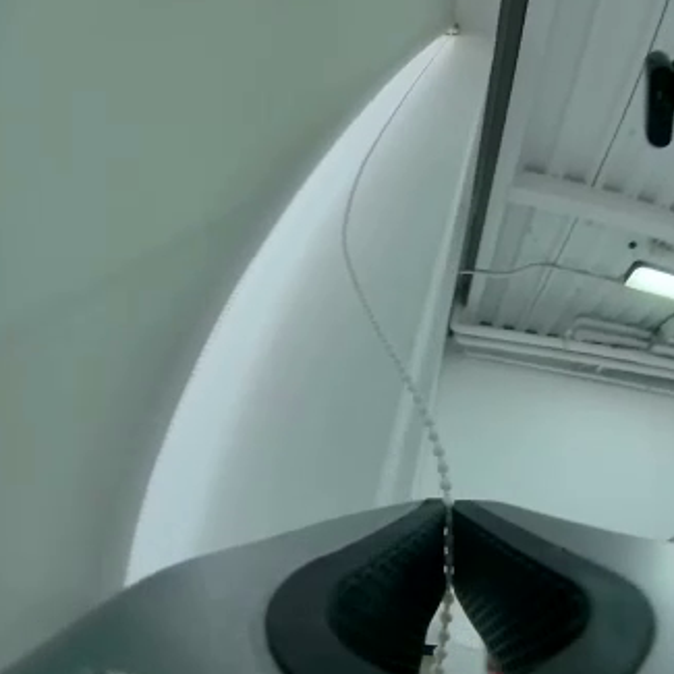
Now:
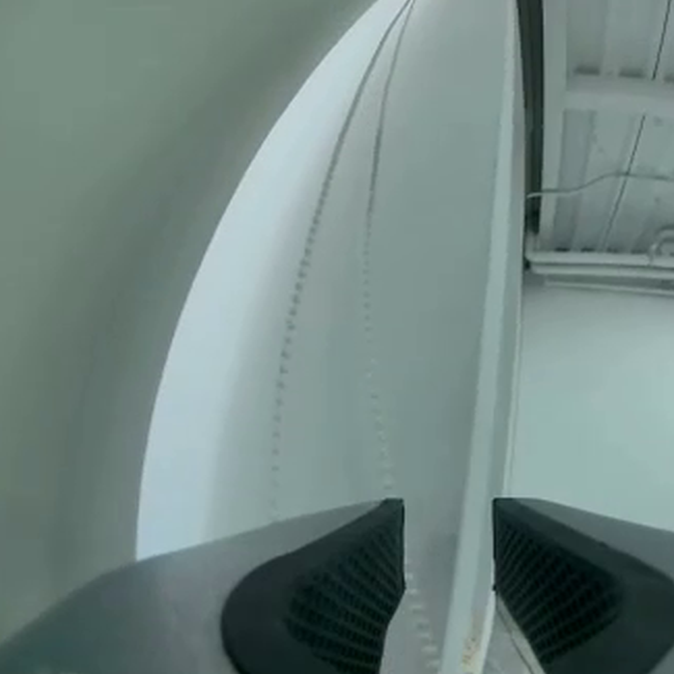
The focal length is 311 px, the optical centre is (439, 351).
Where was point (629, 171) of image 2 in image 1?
[556, 262]
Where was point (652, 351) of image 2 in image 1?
[557, 426]
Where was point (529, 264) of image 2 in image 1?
[453, 333]
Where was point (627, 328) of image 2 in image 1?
[536, 402]
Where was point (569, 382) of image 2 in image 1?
[477, 448]
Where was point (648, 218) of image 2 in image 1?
[566, 306]
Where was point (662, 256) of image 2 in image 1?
[575, 341]
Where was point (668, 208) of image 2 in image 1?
[586, 299]
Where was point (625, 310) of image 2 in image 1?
[536, 385]
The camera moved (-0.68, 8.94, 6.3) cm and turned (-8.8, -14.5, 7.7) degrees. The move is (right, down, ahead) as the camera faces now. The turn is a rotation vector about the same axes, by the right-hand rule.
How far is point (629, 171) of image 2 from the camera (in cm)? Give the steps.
Same point in image 1: (556, 262)
Lens distortion: too large to triangulate
Depth ~ 168.4 cm
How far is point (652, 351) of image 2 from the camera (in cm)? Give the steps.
Same point in image 1: (557, 426)
Lens distortion: too large to triangulate
Depth ~ 223.2 cm
